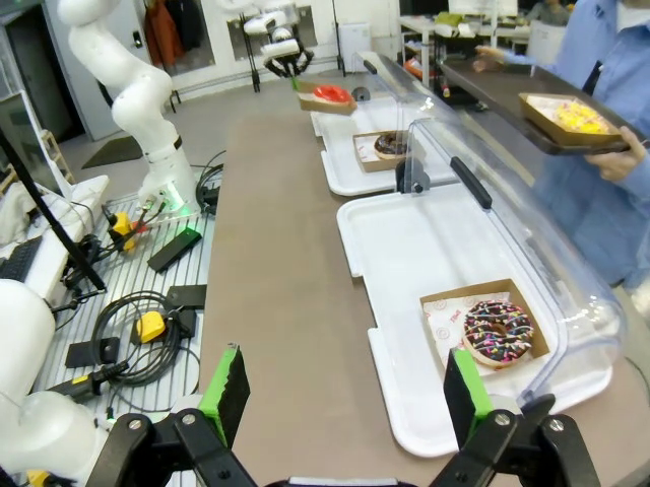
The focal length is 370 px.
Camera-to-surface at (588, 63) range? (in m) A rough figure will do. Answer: roughly 0.5 m
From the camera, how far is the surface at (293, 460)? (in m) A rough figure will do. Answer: roughly 0.4 m
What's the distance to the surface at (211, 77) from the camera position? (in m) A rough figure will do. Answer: roughly 3.8 m
